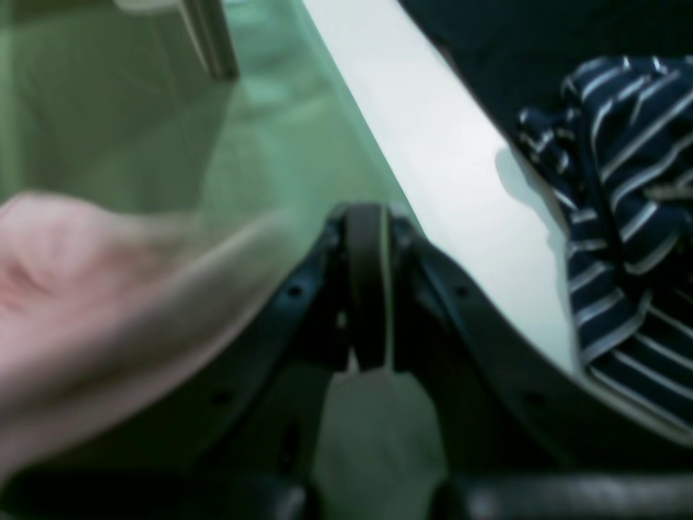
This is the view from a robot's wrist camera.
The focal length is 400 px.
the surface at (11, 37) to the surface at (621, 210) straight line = 21.4 inches
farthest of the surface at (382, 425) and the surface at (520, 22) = The surface at (520, 22)
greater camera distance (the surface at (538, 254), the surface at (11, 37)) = The surface at (11, 37)
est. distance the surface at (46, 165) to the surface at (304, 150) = 7.9 inches
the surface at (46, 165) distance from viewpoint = 13.1 inches
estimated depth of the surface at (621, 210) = 11.2 inches
